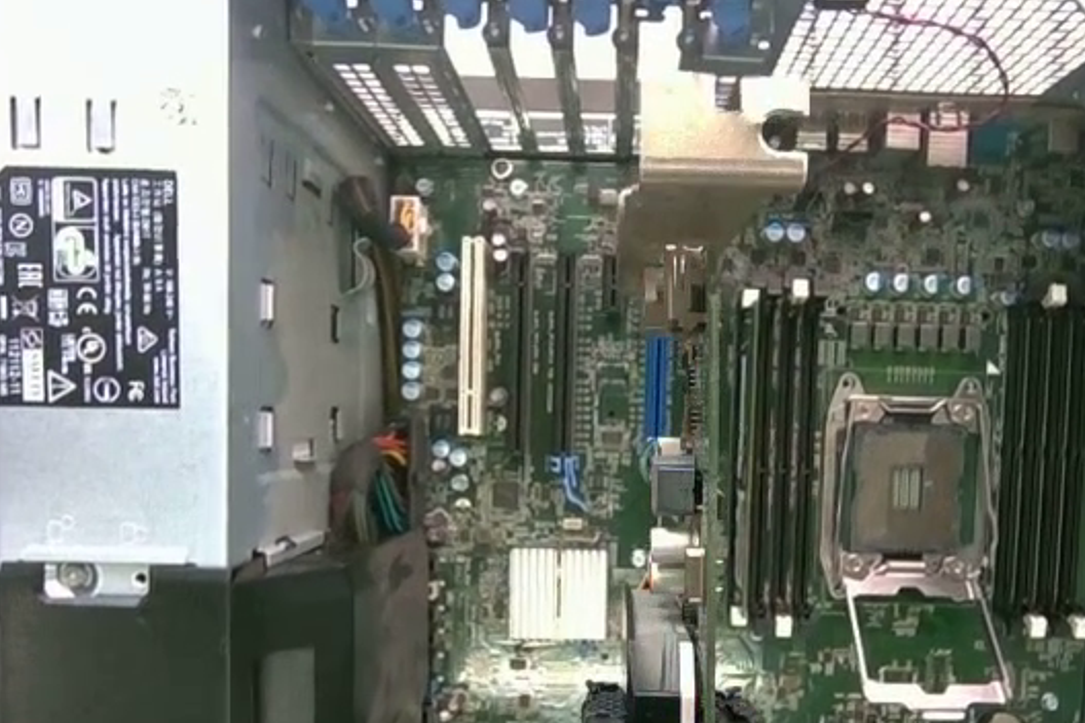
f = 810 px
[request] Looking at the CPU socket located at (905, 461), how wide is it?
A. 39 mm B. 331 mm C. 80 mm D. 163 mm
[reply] C
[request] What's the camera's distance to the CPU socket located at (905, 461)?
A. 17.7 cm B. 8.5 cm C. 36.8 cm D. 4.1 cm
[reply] C
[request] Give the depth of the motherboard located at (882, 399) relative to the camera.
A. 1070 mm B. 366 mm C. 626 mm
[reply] B
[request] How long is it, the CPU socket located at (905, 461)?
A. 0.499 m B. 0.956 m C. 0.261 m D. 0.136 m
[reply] D
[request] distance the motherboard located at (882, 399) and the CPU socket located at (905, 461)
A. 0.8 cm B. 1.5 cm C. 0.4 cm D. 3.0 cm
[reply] D
